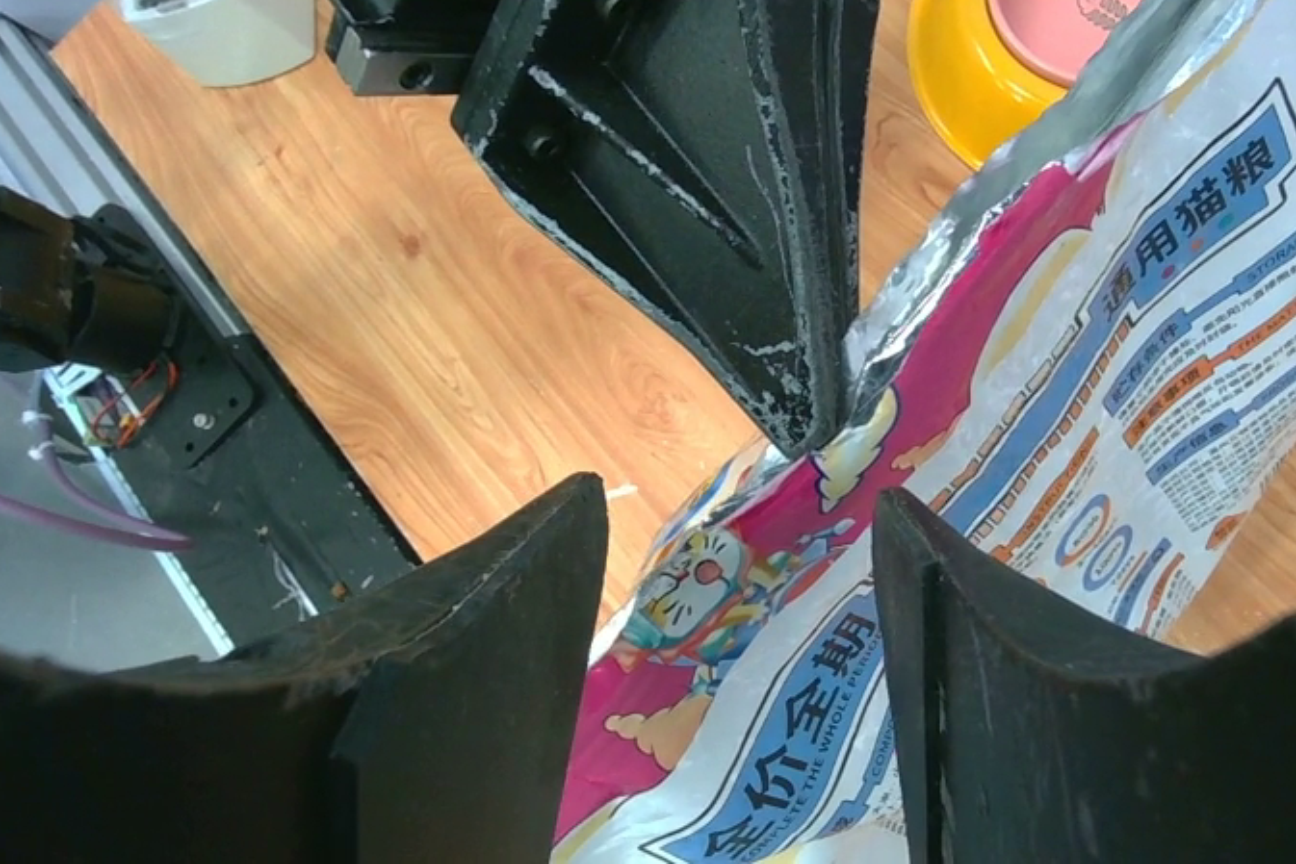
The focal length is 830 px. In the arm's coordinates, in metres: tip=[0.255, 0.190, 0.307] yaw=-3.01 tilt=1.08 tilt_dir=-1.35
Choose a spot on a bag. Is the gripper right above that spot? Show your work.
Bag: at (1102, 335)
Going straight down, the gripper lands at: (734, 497)
Gap right in the picture ≈ 0.075 m
Gap up in the picture ≈ 0.039 m
Picture right, in the arm's axes = (cos(yaw), sin(yaw)) = (cos(-3.01), sin(-3.01)) = (-0.991, -0.131)
Picture up, in the arm's axes = (-sin(yaw), cos(yaw)) = (0.131, -0.991)
Move = gap right · picture right + gap up · picture up = 0.075 · (-0.991, -0.131) + 0.039 · (0.131, -0.991) = (-0.069, -0.048) m
Goal = tip + move = (0.255, 0.190) + (-0.069, -0.048) = (0.186, 0.142) m
Length of the move = √((-0.069)² + (-0.048)²) = 0.084 m
Lined up (within 0.02 m)? 0.084 ≥ 0.02, so no
